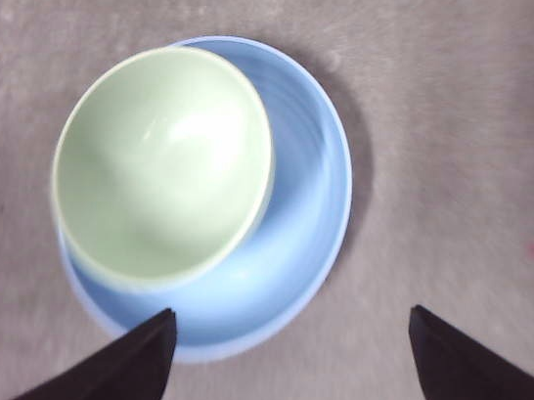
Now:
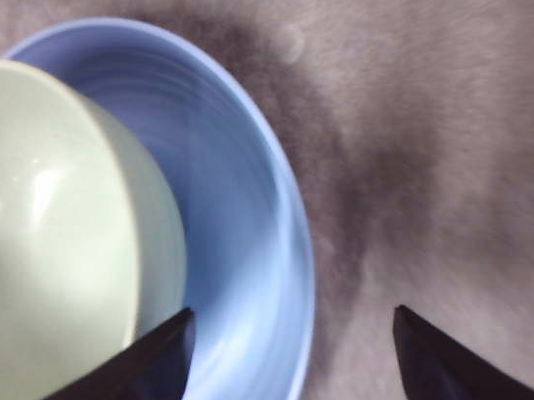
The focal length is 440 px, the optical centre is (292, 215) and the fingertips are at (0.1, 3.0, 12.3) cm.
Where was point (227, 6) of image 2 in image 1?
[292, 38]
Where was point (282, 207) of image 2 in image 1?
[327, 149]
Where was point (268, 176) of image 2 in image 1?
[318, 131]
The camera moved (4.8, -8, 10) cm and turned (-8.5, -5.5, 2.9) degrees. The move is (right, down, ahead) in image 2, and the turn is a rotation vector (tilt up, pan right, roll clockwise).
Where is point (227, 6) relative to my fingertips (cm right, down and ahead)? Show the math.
In image 1: (292, 38)
Lens distortion: small
Without the rotation = (292, 38) rotated by (8.5, 5.5, -2.9) degrees = (325, -45)
Parallax in x = 325 - 227 = 98 px
Pixels from centre = 325 - 292 = 33 px
Depth = (focal length * move right - pixels from centre * move ahead) / parallax = (440 * 4.8 - 33 * 10) / 98 = (2112 - 330) / 98 = 1782 / 98 = 18.2 cm
Right of the camera = (x - centre x) * depth / focal length = (227 - 292) * 18.2 / 440 = -2.7 cm
Down from the camera = (y - centre y) * depth / focal length = (6 - 215) * 18.2 / 440 = -8.6 cm
Offset = (right, down, depth) - fingertips = (-2.7, -8.6, 18.2) - (0.1, 3.0, 12.3) = (-2.8, -11.6, 5.9) cm
Between the fingers? no
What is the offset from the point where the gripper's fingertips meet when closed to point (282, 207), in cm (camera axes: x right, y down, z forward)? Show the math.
In image 1: (327, 149)
Lens distortion: small
Without the rotation = (327, 149) rotated by (8.5, 5.5, -2.9) degrees = (367, 76)
Parallax in y = 76 - 207 = -131 px
Pixels from centre = 76 - 215 = -139 px
Depth = (focal length * move down - pixels from centre * move ahead) / parallax = (440 * (-8) - (-139) * 10) / (-131) = (-3520 - (-1390)) / (-131) = -2130 / (-131) = 16.3 cm
Right of the camera = (x - centre x) * depth / focal length = (282 - 292) * 16.3 / 440 = -0.4 cm
Down from the camera = (y - centre y) * depth / focal length = (207 - 215) * 16.3 / 440 = -0.3 cm
Offset = (right, down, depth) - fingertips = (-0.4, -0.3, 16.3) - (0.1, 3.0, 12.3) = (-0.5, -3.3, 4.0) cm
Between the fingers? no
